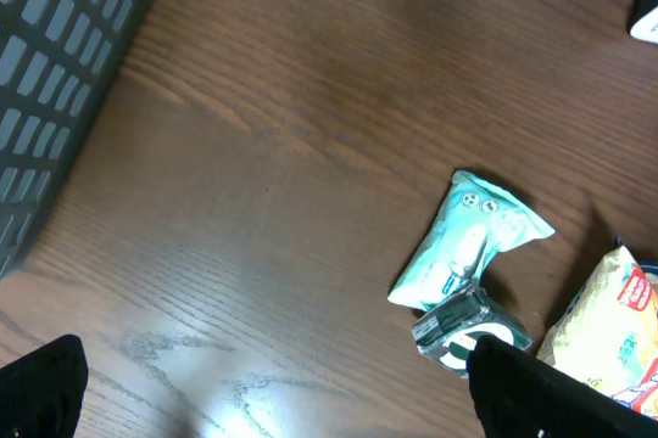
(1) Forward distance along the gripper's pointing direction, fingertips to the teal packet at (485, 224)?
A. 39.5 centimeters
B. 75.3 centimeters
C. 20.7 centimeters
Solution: C
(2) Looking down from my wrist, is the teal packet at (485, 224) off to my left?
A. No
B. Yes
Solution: A
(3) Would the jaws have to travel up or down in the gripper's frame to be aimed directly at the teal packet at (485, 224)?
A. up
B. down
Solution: B
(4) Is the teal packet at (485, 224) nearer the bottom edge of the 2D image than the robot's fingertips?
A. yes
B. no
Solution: B
